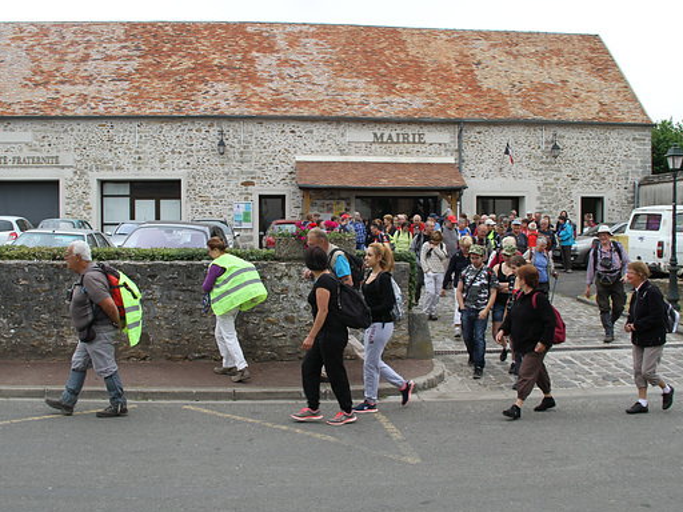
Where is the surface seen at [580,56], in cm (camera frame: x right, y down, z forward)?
(956, -797, 2757)

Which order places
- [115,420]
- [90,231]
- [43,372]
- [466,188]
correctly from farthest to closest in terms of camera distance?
[466,188] > [90,231] > [43,372] > [115,420]

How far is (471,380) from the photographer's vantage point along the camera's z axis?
8.35m

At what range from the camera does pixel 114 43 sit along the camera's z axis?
25.4 metres

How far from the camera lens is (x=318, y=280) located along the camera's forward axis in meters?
6.32

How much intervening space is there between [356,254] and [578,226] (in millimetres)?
17563

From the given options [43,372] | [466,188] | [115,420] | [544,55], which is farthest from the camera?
[544,55]

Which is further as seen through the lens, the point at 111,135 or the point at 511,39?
the point at 511,39

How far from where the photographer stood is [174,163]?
911 inches

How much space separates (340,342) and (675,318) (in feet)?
12.3

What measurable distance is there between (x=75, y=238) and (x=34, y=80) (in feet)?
45.9

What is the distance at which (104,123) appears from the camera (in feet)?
74.4

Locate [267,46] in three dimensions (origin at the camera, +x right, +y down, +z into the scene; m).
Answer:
(-2.80, -7.95, 25.92)

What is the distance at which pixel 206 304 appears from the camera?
308 inches

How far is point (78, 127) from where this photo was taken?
22.7 metres

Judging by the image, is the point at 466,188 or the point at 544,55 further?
the point at 544,55

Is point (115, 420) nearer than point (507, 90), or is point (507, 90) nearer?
point (115, 420)

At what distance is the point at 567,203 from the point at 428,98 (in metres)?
6.32

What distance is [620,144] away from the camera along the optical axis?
25151mm

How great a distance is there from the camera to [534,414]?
691 cm

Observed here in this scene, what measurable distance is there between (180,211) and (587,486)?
803 inches

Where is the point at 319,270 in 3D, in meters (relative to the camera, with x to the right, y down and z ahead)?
(-0.21, 0.13, 6.39)

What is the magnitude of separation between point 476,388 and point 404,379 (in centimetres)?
89
